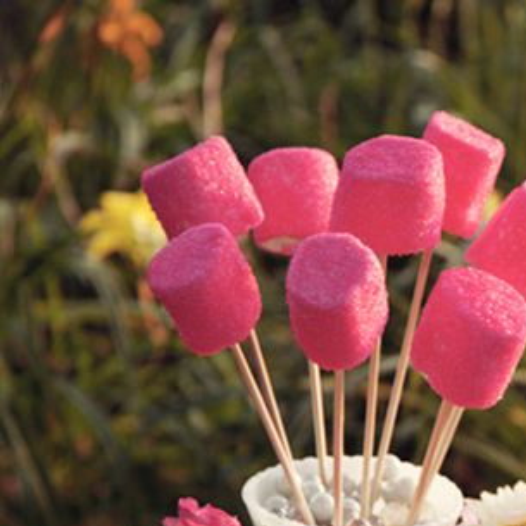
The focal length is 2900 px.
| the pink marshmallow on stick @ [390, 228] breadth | 5 cm. |
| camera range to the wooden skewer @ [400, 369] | 139 cm. |
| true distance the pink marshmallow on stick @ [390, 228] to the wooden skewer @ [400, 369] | 8 cm. |
